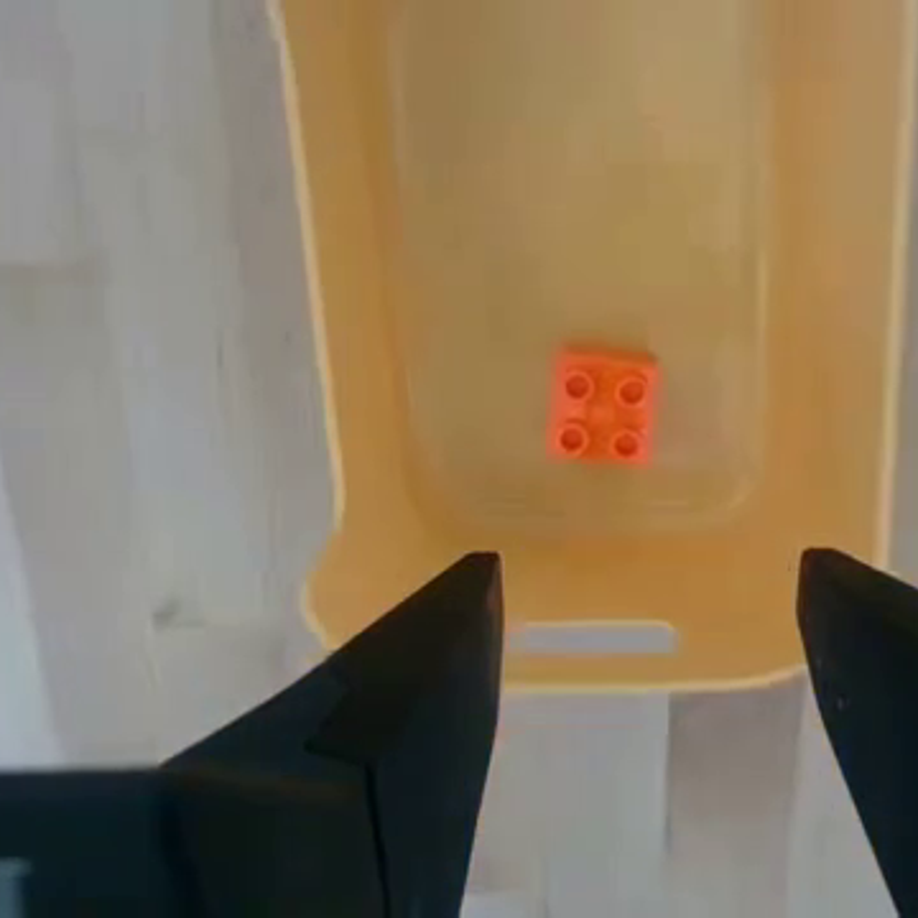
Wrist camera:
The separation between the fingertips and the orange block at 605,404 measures 14.7 cm.
